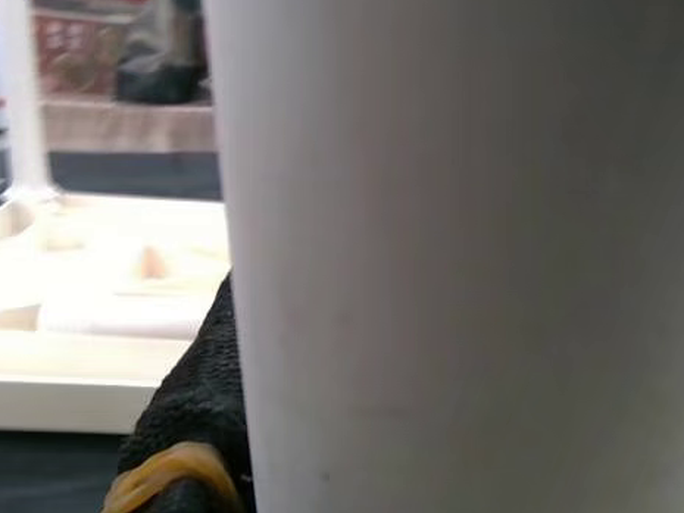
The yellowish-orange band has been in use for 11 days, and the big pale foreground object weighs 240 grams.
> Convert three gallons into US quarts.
12 quarts
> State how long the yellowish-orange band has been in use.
The band has been in use for 11 days.
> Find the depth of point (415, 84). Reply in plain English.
Estimated at 45mm.
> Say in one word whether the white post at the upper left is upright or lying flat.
Upright
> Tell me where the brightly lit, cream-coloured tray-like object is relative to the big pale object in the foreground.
To its left, farther back
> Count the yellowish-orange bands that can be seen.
There is one yellowish-orange band.
